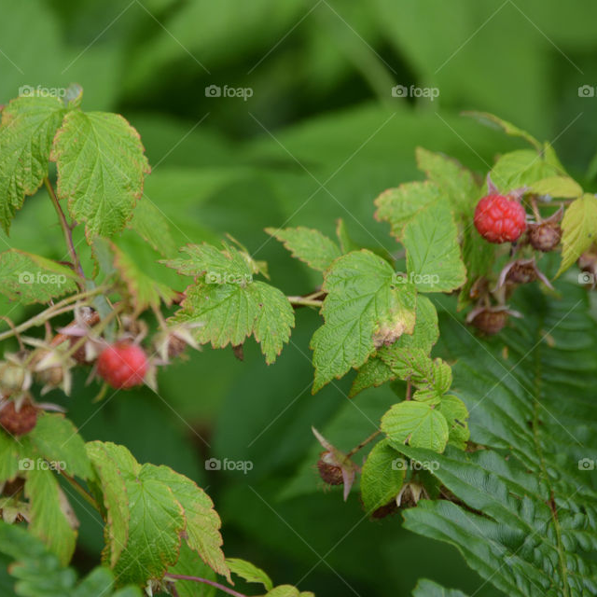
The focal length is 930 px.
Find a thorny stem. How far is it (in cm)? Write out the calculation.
Position in the image: (65, 229)
Edge pixels: (47, 178), (84, 282)
Apparent size = sqrt((84 - 47)^2 + (282 - 178)^2) = 110 px
Real size: about 3.1 cm
Depth = focal length * real size / apparent size = 930 * 3.1 / 110 = 26.2 cm
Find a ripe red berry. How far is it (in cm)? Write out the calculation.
Position in the image: (499, 218)
Edge pixels: (475, 209), (524, 229)
Apparent size = sqrt((524 - 475)^2 + (229 - 209)^2) = 53 px
Real size: about 1.6 cm
Depth = focal length * real size / apparent size = 930 * 1.6 / 53 = 28.1 cm
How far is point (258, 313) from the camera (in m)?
0.271
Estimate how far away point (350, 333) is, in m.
0.271
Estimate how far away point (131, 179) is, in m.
0.269
